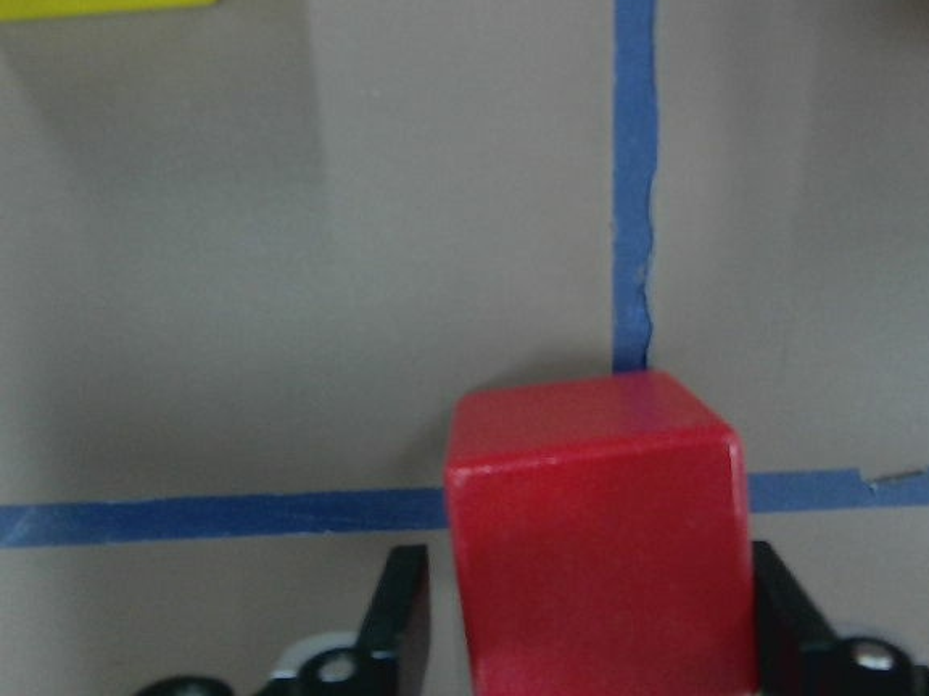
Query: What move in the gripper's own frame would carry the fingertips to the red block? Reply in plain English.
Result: Estimate: 0.001 m right, 0.032 m up and 0.034 m back.
